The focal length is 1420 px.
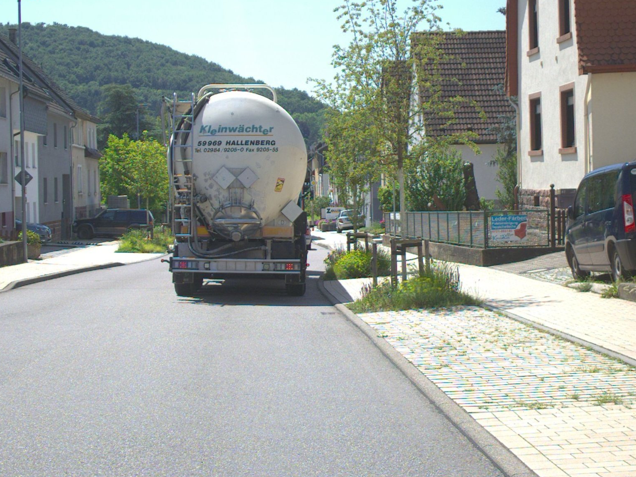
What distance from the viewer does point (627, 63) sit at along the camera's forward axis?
32.7 meters

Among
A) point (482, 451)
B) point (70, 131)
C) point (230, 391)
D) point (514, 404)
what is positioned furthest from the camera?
point (70, 131)

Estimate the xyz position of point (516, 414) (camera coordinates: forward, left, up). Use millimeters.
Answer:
(10427, -1459, -1282)

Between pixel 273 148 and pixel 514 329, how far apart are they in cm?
830

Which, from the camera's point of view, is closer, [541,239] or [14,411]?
[14,411]

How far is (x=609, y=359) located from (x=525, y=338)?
7.98 ft

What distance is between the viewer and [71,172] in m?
74.3

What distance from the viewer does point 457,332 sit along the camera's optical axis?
17140 millimetres

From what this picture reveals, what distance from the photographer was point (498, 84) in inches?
2482

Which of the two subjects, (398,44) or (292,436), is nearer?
(292,436)

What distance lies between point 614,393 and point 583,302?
9.51 metres

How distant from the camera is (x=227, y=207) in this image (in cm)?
2454

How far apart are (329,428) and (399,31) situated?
12842 mm

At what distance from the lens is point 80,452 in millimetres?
8840

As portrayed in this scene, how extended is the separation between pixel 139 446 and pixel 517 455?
2.42 metres

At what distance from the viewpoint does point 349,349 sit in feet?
51.5

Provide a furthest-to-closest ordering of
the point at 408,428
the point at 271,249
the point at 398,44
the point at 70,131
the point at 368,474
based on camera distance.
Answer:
the point at 70,131 → the point at 271,249 → the point at 398,44 → the point at 408,428 → the point at 368,474

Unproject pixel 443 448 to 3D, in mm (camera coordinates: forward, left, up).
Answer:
(9152, -808, -1346)

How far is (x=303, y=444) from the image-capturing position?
30.7 ft

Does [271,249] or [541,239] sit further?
[541,239]

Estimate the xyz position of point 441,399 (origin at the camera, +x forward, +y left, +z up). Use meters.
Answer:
(11.49, -1.00, -1.29)

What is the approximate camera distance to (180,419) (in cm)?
1031

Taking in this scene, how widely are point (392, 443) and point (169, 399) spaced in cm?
261
